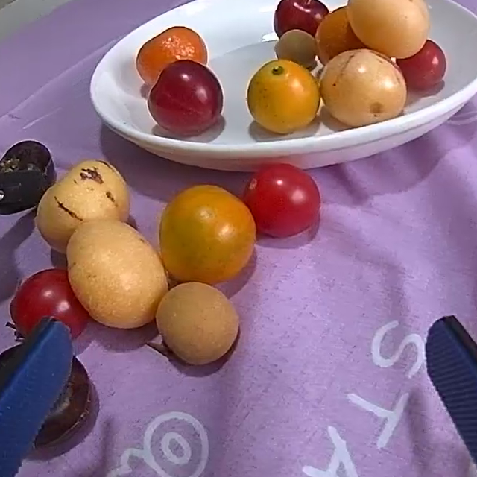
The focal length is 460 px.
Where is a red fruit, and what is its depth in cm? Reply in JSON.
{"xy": [185, 95], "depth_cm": 23.3}
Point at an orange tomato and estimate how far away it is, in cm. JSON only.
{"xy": [206, 226], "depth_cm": 16.5}
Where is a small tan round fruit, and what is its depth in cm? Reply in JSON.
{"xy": [364, 88], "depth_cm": 21.6}
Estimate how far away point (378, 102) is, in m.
0.218
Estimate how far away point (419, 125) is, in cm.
19.2
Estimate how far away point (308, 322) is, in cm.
16.5
